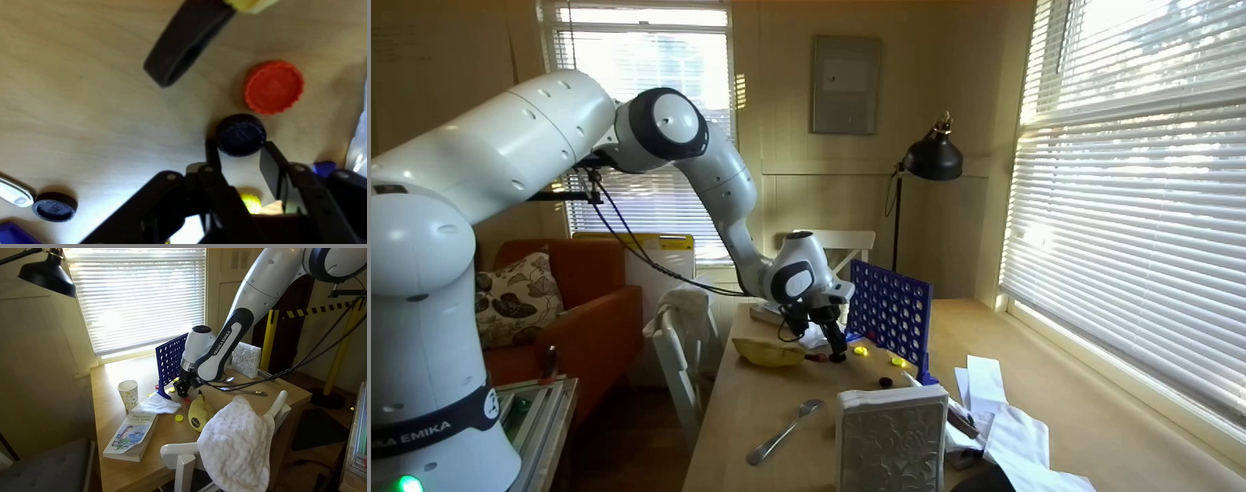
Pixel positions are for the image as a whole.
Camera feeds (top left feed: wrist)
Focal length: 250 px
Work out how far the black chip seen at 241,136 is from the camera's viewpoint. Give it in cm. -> It's about 16 cm away.
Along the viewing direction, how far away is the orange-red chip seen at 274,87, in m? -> Roughly 0.14 m from the viewpoint.
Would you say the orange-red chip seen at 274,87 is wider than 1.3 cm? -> yes
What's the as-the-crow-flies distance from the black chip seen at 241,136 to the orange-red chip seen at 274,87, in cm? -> Around 4 cm, point to point.
